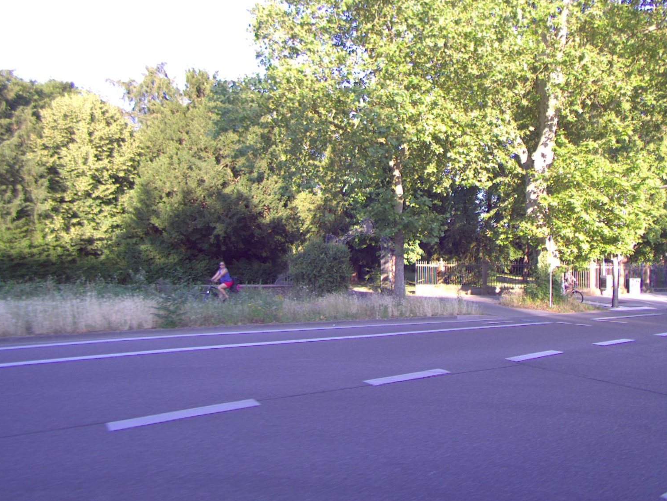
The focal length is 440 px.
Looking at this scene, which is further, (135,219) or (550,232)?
(135,219)

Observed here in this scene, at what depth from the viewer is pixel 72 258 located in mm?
27139

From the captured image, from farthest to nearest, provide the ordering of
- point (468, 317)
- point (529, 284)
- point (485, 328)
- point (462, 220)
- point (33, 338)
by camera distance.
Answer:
point (462, 220)
point (529, 284)
point (468, 317)
point (485, 328)
point (33, 338)

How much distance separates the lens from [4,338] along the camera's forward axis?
28.9ft

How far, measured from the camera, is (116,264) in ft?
91.4

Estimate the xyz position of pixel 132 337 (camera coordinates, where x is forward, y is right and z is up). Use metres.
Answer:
(9.10, -4.09, -1.71)

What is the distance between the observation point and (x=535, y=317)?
1375 cm

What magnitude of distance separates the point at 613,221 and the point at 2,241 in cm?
3058

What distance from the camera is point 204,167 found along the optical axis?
27794 millimetres

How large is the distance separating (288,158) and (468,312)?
7.85m

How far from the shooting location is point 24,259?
25.0 metres

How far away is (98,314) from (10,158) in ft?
76.6

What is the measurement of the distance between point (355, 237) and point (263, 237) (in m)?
8.85

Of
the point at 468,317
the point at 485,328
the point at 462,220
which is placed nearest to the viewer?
the point at 485,328

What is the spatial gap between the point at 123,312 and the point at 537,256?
56.2ft

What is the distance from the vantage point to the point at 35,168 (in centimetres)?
2637

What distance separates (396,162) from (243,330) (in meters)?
8.50

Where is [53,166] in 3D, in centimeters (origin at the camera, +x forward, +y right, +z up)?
(3387, -2088, 603)

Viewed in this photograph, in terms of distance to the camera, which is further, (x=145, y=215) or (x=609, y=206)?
(x=145, y=215)

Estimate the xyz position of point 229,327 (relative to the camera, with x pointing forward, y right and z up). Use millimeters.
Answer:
(10765, -2529, -1803)

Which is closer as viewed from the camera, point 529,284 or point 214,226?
point 529,284

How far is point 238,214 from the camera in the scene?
27.4 meters

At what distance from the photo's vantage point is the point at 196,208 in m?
27.5
